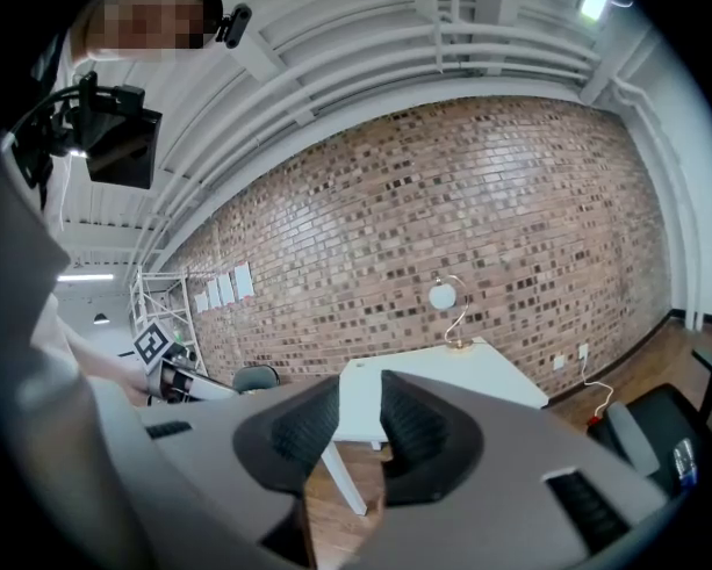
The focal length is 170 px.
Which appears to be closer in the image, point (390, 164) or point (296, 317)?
point (390, 164)

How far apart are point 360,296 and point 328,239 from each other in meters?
0.438

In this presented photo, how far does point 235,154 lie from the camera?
111.6 cm

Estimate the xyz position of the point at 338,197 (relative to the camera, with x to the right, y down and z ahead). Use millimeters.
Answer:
(-119, -592, 1114)

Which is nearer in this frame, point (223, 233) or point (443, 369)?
point (443, 369)

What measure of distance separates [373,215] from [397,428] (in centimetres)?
110.2

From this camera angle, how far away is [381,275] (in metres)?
1.054

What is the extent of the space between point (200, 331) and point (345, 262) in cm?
209.9

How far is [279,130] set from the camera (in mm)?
1146

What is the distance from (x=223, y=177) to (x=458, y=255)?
7.659 ft

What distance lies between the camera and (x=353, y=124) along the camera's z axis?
3.468 feet

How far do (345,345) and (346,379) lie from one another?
12.46 inches

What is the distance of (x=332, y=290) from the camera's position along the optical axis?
1.155m

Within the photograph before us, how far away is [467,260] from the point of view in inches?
35.49

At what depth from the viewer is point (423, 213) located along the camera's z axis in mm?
961

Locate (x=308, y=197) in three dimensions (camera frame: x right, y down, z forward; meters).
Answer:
(-0.349, -0.637, 1.181)

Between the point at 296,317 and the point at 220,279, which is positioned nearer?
the point at 296,317

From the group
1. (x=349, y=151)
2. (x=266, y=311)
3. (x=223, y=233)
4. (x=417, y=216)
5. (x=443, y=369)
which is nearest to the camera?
(x=443, y=369)

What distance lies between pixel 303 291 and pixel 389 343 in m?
0.684

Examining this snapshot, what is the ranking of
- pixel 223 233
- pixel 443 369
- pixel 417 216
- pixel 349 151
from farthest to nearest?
pixel 223 233 > pixel 349 151 > pixel 417 216 > pixel 443 369

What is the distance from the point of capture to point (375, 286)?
106.8 cm

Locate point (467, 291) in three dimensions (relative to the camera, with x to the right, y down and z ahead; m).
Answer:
(0.645, 0.041, 0.910)

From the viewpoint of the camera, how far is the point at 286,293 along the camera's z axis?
49.99 inches
